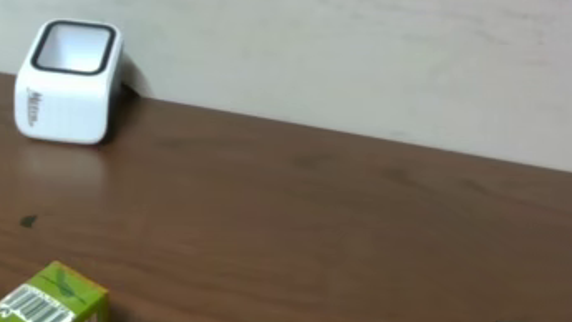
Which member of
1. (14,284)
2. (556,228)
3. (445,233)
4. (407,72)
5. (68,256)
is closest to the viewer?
(14,284)

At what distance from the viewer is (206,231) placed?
0.402m

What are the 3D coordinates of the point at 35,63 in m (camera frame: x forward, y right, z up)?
(0.464, -0.228, 0.089)

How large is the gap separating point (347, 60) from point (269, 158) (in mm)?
131

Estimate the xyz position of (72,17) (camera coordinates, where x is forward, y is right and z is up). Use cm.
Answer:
(56.2, -23.3, 15.7)

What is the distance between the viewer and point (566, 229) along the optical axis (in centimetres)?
50.0

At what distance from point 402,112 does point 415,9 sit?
0.340 ft

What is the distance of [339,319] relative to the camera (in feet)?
1.139

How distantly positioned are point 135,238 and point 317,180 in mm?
189

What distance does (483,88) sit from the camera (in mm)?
568

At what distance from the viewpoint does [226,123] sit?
0.576 metres

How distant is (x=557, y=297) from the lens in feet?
1.354

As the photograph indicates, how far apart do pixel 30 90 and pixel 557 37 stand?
48.1 centimetres

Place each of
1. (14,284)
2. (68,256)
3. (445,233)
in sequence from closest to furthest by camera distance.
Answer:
(14,284) < (68,256) < (445,233)

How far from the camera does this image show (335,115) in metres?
0.592

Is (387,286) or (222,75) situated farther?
(222,75)

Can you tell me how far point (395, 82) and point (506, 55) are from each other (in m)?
0.102

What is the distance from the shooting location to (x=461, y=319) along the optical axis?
0.372m

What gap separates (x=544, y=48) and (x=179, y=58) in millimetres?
353

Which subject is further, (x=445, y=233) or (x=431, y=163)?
(x=431, y=163)

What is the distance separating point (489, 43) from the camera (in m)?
0.548

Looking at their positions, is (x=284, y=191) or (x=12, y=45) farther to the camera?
(x=12, y=45)

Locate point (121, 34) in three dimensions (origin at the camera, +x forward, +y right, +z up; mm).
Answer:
(513, -161, 124)
